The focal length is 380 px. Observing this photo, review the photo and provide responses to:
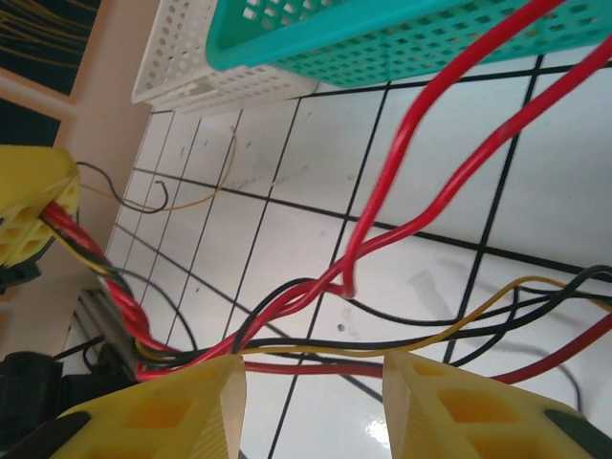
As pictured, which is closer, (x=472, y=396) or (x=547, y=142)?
(x=472, y=396)

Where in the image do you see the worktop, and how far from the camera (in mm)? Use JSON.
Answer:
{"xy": [306, 163], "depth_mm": 321}

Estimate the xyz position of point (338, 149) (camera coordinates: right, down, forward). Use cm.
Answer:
(2.6, -6.6, 29.6)

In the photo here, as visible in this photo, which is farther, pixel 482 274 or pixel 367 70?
pixel 367 70

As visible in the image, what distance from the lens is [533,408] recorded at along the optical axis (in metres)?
0.063

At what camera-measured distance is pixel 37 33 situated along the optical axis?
59.3cm

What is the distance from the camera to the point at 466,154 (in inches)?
8.65

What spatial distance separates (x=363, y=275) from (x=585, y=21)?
0.560 ft

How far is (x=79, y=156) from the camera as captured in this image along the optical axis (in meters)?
0.660

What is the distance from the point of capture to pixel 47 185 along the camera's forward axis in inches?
6.59

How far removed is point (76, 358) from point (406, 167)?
1.974ft

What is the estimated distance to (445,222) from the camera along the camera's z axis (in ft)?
0.719

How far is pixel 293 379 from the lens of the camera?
0.900 ft

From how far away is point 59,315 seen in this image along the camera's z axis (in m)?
0.683

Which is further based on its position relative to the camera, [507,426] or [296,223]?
[296,223]

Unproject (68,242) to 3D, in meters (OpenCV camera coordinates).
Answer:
(-0.110, 0.004, 0.174)

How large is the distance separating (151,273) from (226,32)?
1.107 feet

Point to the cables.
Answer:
(320, 353)

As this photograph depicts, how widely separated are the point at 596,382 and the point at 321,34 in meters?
0.190
